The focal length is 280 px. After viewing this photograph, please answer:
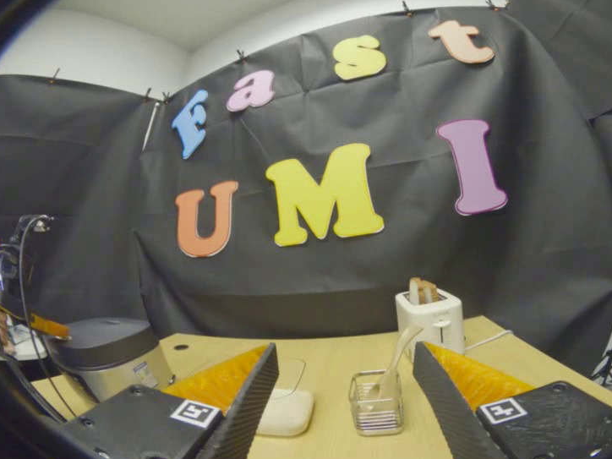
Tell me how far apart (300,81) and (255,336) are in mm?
1079

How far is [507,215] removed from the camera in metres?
0.603

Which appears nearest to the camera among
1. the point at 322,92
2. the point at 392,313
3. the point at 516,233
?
the point at 516,233

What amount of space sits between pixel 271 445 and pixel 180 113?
1.511 metres

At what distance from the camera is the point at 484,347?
0.479m

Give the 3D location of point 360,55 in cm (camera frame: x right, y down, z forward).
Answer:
(17.8, -74.9, 84.3)

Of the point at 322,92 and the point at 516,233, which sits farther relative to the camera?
the point at 322,92

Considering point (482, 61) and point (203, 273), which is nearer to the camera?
point (482, 61)

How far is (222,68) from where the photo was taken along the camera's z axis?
1160mm

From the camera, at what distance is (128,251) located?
1115 millimetres

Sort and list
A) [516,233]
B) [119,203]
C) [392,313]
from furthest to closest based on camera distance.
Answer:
[119,203], [392,313], [516,233]

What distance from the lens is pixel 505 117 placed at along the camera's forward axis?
593mm

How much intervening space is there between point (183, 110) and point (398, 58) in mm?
1040

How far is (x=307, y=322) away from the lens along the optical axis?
82.5cm

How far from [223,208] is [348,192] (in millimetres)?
467

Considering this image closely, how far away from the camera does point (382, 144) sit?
2.534ft

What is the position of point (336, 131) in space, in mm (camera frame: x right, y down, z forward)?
(90, -363, 851)

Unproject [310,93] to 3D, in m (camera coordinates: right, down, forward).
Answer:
(0.003, -0.573, 0.921)

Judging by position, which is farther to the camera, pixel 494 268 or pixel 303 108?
pixel 303 108

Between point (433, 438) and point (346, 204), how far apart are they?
2.270 feet

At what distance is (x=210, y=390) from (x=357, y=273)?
71.0 centimetres

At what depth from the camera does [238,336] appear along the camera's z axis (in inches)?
36.19

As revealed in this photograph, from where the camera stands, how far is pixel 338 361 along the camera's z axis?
0.615 meters
